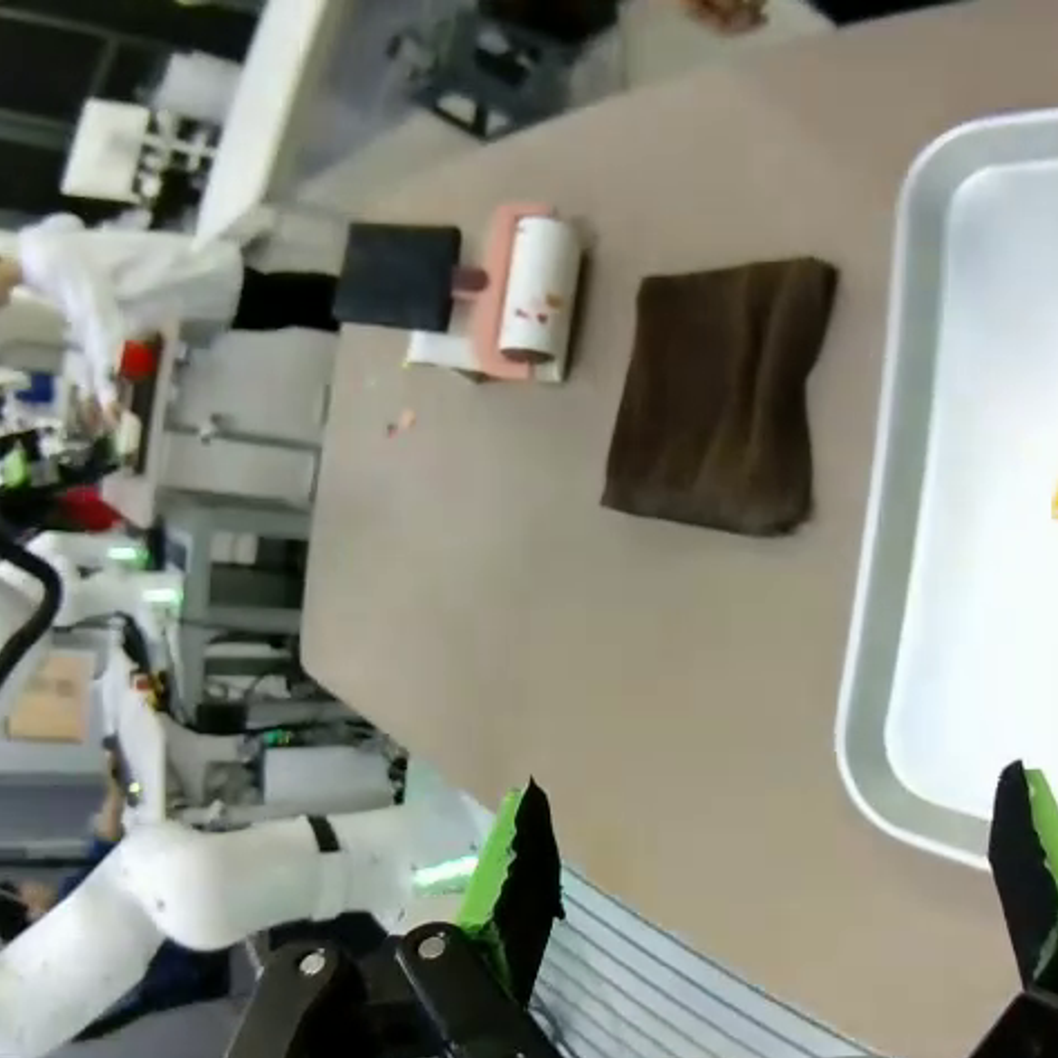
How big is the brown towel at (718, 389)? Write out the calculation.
Physical size ≈ 15.9 cm
Opposite edges: (704, 524), (732, 268)
Apparent size = √((732 − 704)² + (524 − 268)²) = 258 px
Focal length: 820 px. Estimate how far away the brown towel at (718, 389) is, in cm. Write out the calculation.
Distance from the camera = focal length × physical size / apparent size = 820 × 15.9 / 258 = 50.5 cm
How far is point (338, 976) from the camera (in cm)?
8.4
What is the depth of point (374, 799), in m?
2.383
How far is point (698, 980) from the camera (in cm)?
61.4
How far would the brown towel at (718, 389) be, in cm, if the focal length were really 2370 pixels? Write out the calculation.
Distance from the camera = focal length × physical size / apparent size = 2370 × 15.9 / 258 = 146.1 cm
